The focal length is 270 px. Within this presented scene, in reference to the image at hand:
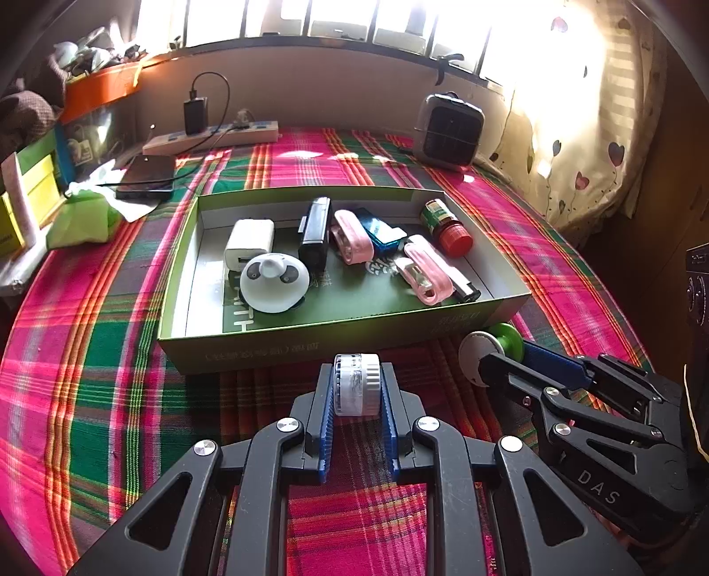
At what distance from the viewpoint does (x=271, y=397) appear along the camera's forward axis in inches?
5.37

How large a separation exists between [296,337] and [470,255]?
0.186 m

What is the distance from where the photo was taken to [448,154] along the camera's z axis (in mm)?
408

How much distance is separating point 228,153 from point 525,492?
0.479 metres

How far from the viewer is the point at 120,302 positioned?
15.3 centimetres

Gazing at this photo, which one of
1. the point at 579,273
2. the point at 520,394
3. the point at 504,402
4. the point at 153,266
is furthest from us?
the point at 579,273

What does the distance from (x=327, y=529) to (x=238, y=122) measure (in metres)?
0.550

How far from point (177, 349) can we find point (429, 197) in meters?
0.256

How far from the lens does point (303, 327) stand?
12.4 cm

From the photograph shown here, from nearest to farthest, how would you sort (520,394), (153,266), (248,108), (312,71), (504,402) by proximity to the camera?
1. (520,394)
2. (504,402)
3. (153,266)
4. (312,71)
5. (248,108)

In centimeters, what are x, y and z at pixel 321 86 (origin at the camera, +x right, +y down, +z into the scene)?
(-7.0, -46.6, 45.4)

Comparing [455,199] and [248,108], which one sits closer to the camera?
[455,199]

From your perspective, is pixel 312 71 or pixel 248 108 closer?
pixel 312 71

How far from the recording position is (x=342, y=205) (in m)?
0.240

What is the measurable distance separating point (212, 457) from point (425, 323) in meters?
0.128

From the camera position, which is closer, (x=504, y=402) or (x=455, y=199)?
(x=504, y=402)

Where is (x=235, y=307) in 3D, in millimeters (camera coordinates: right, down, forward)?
(-77, 4, 166)

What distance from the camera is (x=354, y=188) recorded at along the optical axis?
0.234m

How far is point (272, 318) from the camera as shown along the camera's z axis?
166mm

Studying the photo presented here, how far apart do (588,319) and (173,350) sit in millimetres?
377

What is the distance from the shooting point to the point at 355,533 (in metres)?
0.095

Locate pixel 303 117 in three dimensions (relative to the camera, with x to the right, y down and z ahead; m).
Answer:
(-0.111, -0.408, 0.501)

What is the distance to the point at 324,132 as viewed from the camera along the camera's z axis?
18.85 inches
